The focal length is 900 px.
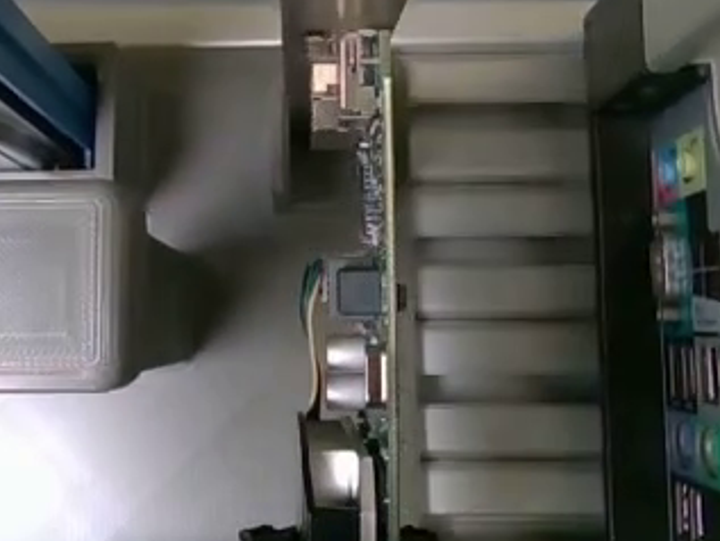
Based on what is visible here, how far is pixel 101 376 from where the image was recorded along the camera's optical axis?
117 millimetres

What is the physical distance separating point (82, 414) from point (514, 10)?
17.5 cm

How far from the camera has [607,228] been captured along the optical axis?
9.93 inches

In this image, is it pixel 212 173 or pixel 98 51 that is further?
pixel 212 173

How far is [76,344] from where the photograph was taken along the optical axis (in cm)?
11.5

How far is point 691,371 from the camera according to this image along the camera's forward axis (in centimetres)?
23.0

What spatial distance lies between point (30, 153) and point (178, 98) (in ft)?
0.214

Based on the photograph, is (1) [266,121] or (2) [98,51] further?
(1) [266,121]

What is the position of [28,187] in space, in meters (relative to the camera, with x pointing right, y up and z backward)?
(-0.045, 0.011, -0.117)

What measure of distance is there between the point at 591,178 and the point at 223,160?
4.17 inches

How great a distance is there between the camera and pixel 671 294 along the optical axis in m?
0.241

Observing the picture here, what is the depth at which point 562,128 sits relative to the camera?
0.884 feet

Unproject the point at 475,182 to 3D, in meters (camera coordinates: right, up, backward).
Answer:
(0.034, 0.026, -0.268)

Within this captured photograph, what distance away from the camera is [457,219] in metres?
0.267

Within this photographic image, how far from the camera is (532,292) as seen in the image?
0.874ft

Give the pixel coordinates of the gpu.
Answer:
[357, 328]

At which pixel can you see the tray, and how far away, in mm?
(207,187), 260 mm

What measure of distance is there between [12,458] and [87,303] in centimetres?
15.7
